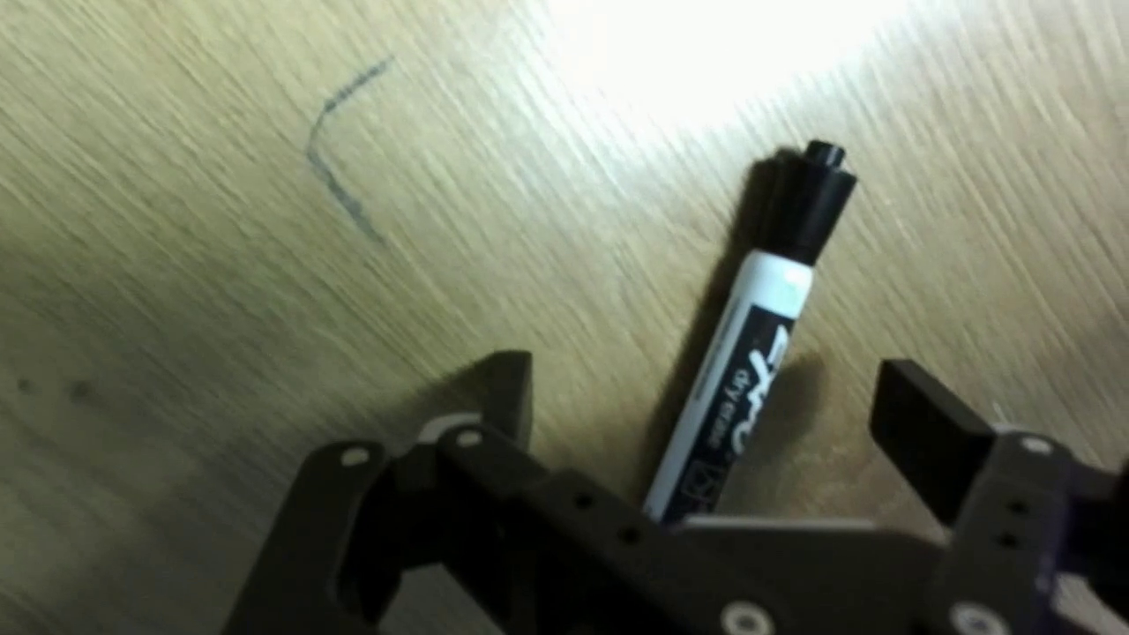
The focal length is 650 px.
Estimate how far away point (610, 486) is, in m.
0.184
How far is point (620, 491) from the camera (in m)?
0.185
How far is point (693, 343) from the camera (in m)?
0.179
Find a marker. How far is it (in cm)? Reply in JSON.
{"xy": [751, 339], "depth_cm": 16.5}
